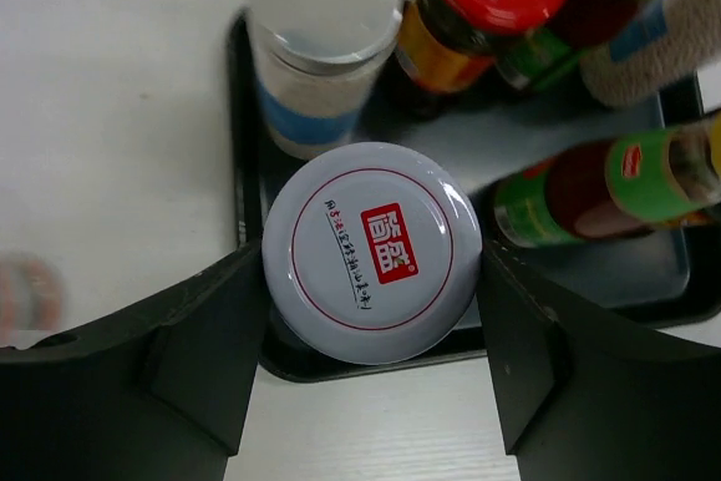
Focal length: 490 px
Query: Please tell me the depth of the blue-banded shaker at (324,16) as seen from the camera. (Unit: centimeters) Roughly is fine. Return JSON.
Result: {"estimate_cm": 18}
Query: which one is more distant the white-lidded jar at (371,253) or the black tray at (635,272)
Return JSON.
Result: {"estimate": "black tray"}
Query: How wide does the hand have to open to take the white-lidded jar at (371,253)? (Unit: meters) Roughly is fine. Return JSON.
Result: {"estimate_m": 0.06}
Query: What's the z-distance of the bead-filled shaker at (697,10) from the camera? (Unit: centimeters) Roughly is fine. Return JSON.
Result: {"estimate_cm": 26}
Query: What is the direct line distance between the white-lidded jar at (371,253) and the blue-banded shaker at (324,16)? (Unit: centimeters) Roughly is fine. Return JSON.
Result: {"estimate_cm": 9}
